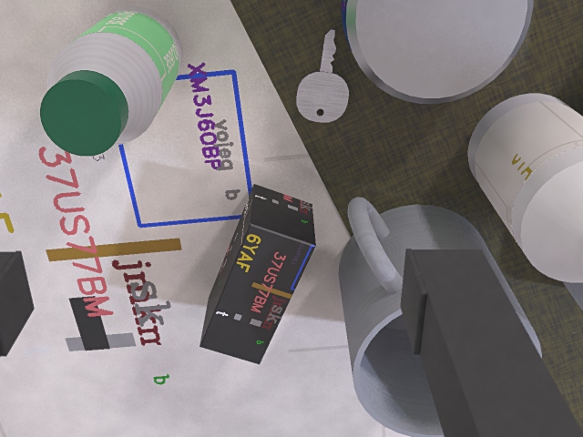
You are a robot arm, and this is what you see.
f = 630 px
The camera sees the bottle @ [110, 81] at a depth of 239 mm.
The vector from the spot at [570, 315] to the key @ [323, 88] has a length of 221 mm.
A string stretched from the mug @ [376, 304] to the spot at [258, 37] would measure 148 mm.
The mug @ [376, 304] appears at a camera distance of 309 mm.
